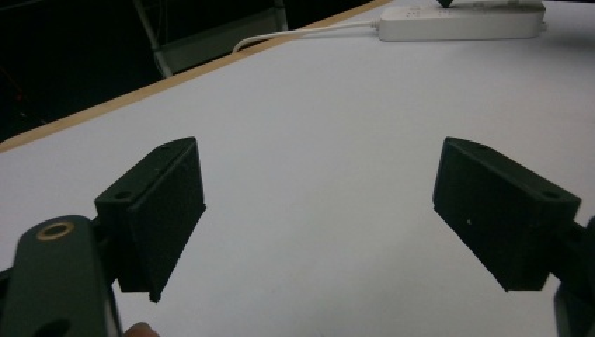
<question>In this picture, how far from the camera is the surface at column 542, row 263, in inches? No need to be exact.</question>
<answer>roughly 3 inches</answer>
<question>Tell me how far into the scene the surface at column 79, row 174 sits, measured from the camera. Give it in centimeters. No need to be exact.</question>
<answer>roughly 32 centimeters</answer>
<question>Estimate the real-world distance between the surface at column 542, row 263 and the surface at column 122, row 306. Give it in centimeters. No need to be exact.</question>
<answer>roughly 22 centimeters</answer>
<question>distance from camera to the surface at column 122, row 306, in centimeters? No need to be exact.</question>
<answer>roughly 19 centimeters</answer>
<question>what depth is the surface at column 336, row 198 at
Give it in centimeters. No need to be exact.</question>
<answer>roughly 24 centimeters</answer>
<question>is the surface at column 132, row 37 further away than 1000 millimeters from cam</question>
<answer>yes</answer>
